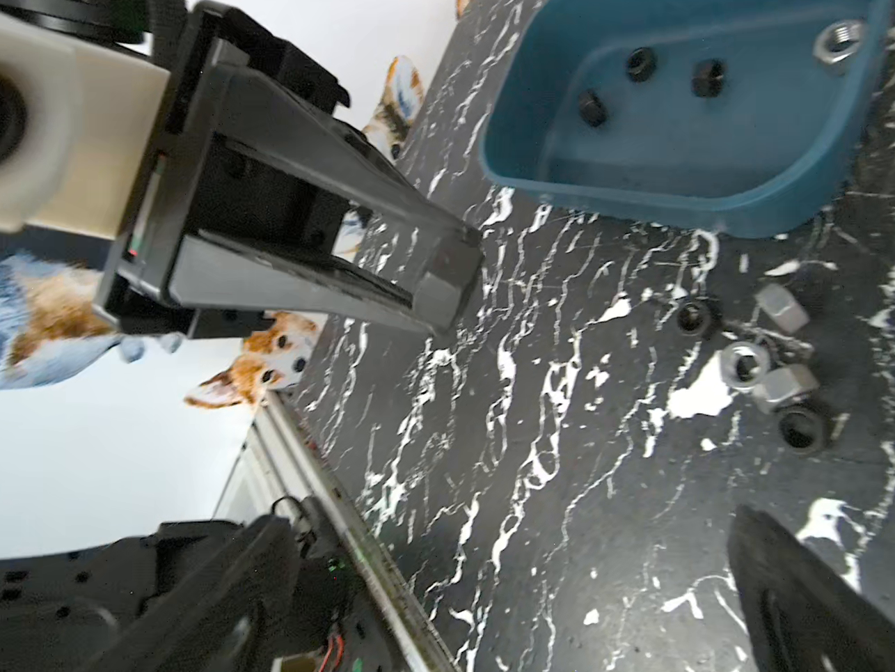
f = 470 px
Query: How far the fingers are from the black hex nut at (591, 105)?
Result: Roughly 32.1 centimeters
Query: you're the gripper. is the silver nut at (777, 300) less than 30 centimeters from your fingertips?
Result: Yes
